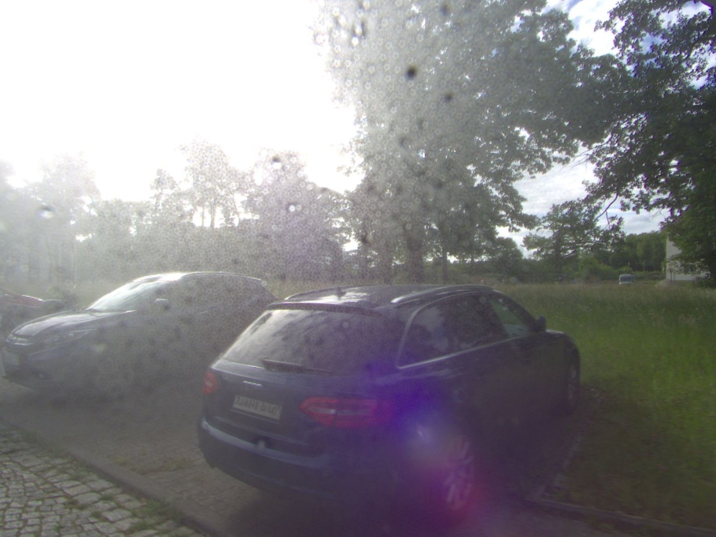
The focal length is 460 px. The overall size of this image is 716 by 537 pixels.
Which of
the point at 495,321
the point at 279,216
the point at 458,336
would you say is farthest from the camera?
the point at 279,216

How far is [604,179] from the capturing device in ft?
66.4

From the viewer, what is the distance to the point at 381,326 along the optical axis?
2.75m

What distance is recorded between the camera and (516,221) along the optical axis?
97.9 feet

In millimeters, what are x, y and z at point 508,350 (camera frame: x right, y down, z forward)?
(1168, 614, 3655)

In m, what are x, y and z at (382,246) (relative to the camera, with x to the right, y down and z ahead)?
(1.22, -1.09, 24.24)

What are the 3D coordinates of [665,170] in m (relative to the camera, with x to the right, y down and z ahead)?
(11.81, -3.62, 18.61)

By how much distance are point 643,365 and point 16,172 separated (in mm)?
71970

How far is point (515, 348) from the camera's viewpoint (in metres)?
3.74

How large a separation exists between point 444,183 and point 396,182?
974 cm

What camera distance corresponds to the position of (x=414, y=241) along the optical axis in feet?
92.6

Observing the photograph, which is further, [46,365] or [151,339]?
[151,339]

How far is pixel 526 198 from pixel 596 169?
733 cm

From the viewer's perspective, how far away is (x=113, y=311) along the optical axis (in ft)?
20.0

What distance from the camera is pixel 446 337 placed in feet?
10.3

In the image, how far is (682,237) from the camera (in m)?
39.3

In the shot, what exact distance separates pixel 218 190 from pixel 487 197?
4407cm

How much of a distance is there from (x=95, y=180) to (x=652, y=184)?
193 ft

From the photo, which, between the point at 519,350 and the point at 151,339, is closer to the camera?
the point at 519,350

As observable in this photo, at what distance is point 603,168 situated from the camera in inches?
826

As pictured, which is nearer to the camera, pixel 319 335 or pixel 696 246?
pixel 319 335

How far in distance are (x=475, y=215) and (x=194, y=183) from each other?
3801 centimetres

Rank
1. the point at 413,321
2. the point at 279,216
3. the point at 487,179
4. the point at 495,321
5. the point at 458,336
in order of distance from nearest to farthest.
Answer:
the point at 413,321
the point at 458,336
the point at 495,321
the point at 487,179
the point at 279,216
